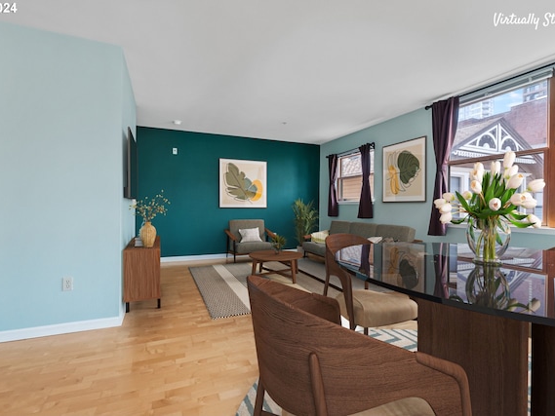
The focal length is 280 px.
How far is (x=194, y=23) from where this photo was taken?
229 centimetres

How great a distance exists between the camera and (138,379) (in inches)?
71.4

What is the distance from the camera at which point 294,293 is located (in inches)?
46.1

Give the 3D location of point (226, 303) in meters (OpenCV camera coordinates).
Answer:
(-0.56, 1.05, 3.16)

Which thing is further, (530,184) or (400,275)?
(530,184)

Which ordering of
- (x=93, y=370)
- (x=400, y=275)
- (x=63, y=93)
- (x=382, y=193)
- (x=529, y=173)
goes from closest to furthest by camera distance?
(x=400, y=275)
(x=93, y=370)
(x=63, y=93)
(x=529, y=173)
(x=382, y=193)

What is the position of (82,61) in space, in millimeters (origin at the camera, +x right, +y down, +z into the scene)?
(-1705, -1281, 2540)

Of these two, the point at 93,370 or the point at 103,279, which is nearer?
the point at 93,370

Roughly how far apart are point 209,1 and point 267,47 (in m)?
0.70

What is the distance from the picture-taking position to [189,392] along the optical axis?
1.69m

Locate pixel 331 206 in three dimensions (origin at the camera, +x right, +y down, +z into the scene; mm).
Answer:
(1170, -43, 6163)

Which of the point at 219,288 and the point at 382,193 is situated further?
the point at 382,193

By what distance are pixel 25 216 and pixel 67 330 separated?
1.01 metres

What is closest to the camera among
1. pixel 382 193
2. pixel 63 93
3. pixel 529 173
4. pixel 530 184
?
pixel 530 184

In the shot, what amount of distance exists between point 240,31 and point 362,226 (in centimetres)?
359

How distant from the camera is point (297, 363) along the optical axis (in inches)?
29.4

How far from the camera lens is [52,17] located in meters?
2.25

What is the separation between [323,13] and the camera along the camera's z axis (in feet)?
6.90

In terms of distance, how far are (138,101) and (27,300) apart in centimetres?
283

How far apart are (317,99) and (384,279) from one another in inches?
132

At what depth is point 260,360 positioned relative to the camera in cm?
92

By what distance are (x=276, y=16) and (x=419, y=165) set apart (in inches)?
115

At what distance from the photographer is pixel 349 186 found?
5.83m
